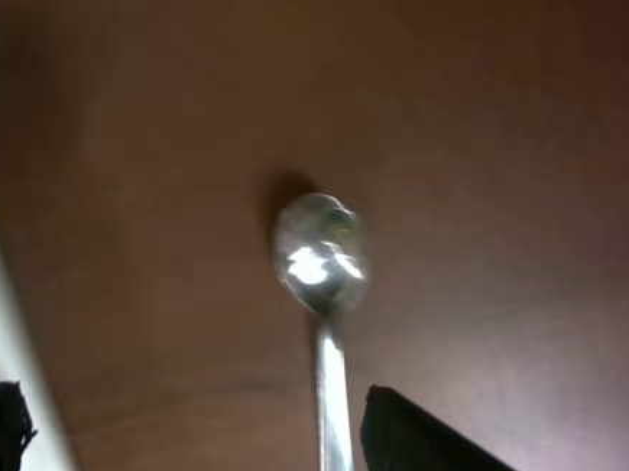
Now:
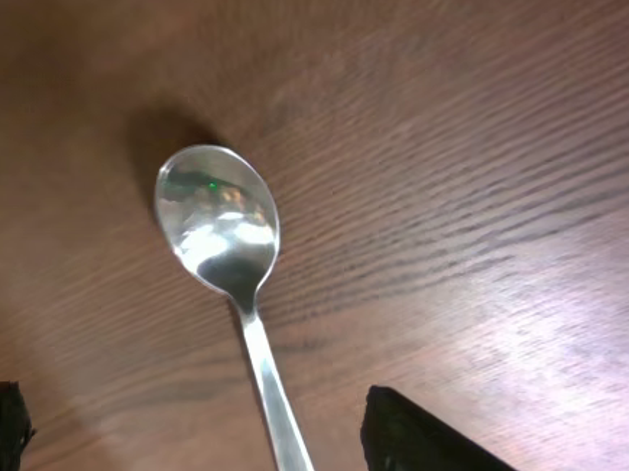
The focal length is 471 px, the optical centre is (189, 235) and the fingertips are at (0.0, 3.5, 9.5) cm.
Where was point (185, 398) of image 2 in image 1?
[259, 390]
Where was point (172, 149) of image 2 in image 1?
[295, 193]
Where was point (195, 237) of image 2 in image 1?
[299, 260]
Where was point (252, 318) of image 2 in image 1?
[330, 332]
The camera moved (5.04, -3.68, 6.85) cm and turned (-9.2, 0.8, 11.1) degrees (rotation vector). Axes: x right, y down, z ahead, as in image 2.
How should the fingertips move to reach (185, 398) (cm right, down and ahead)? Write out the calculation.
Same point in image 1: (259, 390)
Lens distortion: small
Without the rotation = (259, 390) rotated by (9.2, -0.8, -11.1) degrees = (270, 295)
Shift in y = 295 - 398 = -103 px
Pixels from centre = 295 - 235 = 60 px
Depth = (focal length * move down - pixels from centre * move ahead) / shift = (471 * (-3.68) - 60 * 6.85) / (-103) = (-1733.28 - 411) / (-103) = -2144.28 / (-103) = 20.8 cm
Right of the camera = (x - centre x) * depth / focal length = (185 - 189) * 20.8 / 471 = -0.2 cm
Down from the camera = (y - centre y) * depth / focal length = (398 - 235) * 20.8 / 471 = 7.2 cm
Offset = (right, down, depth) - fingertips = (-0.2, 7.2, 20.8) - (0.0, 3.5, 9.5) = (-0.2, 3.7, 11.3) cm
Would the fingertips close on that exact spot? no
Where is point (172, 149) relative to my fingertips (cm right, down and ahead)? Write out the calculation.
Same point in image 1: (295, 193)
Lens distortion: small
Without the rotation = (295, 193) rotated by (9.2, -0.8, -11.1) degrees = (274, 96)
Shift in x = 274 - 172 = 102 px
Pixels from centre = 274 - 189 = 85 px
Depth = (focal length * move right - pixels from centre * move ahead) / shift = (471 * 5.04 - 85 * 6.85) / 102 = (2373.84 - 582.25) / 102 = 1791.59 / 102 = 17.6 cm
Right of the camera = (x - centre x) * depth / focal length = (172 - 189) * 17.6 / 471 = -0.6 cm
Down from the camera = (y - centre y) * depth / focal length = (149 - 235) * 17.6 / 471 = -3.2 cm
Offset = (right, down, depth) - fingertips = (-0.6, -3.2, 17.6) - (0.0, 3.5, 9.5) = (-0.6, -6.7, 8.1) cm
Would the fingertips close on that exact spot? no
